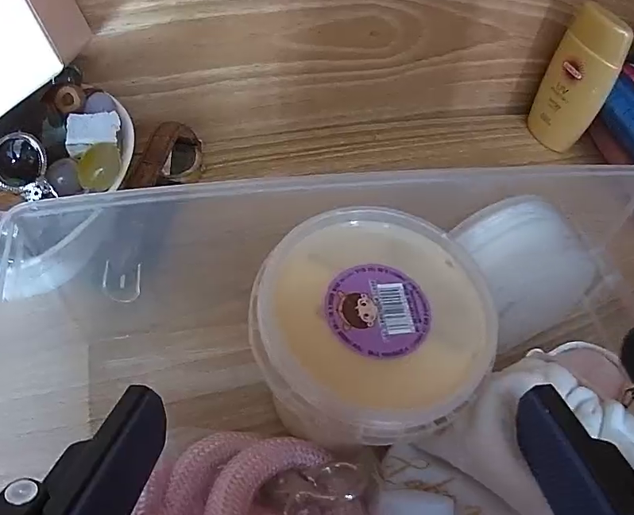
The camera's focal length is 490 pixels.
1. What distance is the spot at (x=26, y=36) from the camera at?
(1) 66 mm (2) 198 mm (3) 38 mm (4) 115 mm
(4) 115 mm
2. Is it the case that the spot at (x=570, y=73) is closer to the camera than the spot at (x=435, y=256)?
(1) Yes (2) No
(2) No
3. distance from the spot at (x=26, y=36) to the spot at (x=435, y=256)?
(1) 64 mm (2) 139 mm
(2) 139 mm
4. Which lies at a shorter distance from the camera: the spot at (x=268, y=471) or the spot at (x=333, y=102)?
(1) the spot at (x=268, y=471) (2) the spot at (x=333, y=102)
(1) the spot at (x=268, y=471)
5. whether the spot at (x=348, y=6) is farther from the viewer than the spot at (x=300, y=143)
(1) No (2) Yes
(1) No
